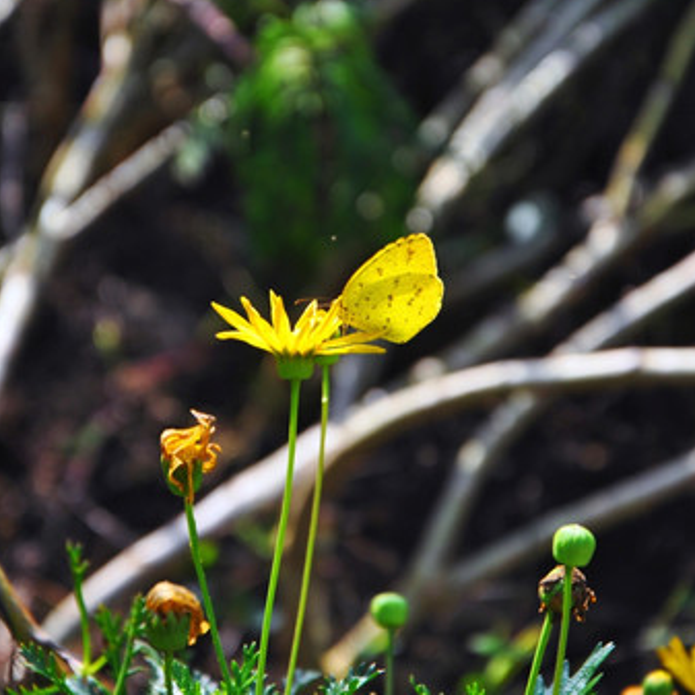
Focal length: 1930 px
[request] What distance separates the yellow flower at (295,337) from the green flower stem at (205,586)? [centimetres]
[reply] 6.4 centimetres.
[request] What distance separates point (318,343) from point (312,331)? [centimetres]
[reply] 0.3 centimetres.
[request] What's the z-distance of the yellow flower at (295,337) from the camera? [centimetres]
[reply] 47.0 centimetres.
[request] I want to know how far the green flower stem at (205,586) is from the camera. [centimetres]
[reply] 46.0 centimetres.
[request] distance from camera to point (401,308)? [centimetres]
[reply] 47.1 centimetres.
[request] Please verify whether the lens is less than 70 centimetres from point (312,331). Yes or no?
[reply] Yes.
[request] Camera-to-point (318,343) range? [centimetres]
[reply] 47.1 centimetres.
